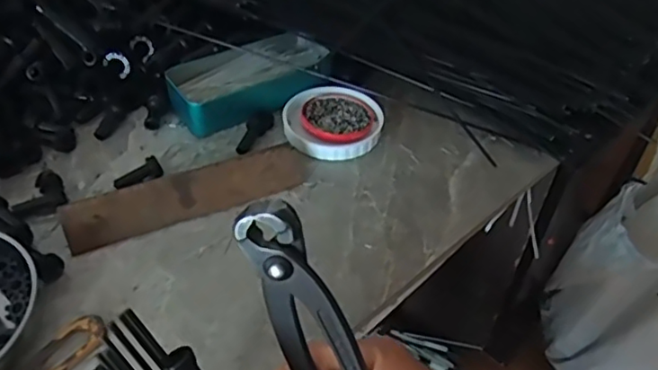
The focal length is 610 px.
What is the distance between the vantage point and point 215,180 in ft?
1.565

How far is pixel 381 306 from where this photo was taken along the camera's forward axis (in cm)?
42.1

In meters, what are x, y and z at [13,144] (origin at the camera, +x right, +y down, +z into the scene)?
(-0.272, -0.035, 0.523)

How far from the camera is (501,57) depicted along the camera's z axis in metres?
0.544

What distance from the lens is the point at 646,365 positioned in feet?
3.324

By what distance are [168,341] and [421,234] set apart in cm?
20.1

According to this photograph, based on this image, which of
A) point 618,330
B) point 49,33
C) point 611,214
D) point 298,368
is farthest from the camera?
point 618,330

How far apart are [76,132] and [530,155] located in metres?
0.409

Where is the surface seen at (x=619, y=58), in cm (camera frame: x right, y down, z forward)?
(25.3, -11.0, 52.7)

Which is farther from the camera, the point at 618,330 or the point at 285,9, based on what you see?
the point at 618,330

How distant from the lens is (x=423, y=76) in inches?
22.01

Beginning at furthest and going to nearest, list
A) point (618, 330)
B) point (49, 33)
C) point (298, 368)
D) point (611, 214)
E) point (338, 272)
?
1. point (618, 330)
2. point (611, 214)
3. point (49, 33)
4. point (338, 272)
5. point (298, 368)

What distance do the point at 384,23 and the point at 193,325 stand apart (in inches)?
12.94

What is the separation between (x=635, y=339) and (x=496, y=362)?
0.264 meters

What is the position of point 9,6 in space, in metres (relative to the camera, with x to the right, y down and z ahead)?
(-0.302, -0.169, 0.573)

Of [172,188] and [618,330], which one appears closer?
[172,188]

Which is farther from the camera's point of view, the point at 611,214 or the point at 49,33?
the point at 611,214

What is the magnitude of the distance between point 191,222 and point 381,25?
0.848 ft

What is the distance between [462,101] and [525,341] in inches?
31.85

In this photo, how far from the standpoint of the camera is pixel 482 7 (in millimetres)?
568

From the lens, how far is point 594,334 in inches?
42.42

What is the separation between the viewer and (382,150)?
0.539 meters

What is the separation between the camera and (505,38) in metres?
0.551
